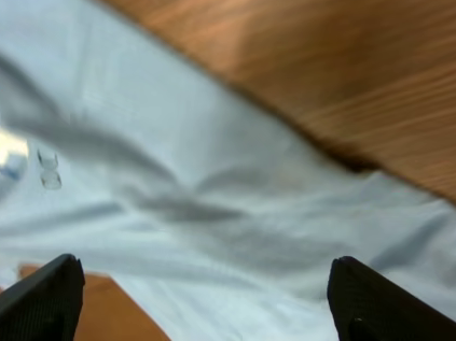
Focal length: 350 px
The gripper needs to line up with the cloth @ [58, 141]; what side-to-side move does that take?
11.1 cm to the left.
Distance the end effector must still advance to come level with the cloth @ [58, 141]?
~16.7 cm.
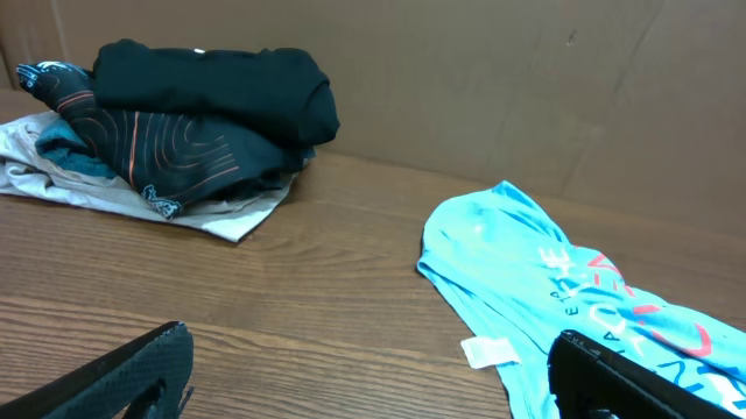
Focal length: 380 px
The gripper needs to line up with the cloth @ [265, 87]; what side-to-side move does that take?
11.1 cm to the left.
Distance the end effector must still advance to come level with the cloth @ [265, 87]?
~33.1 cm.
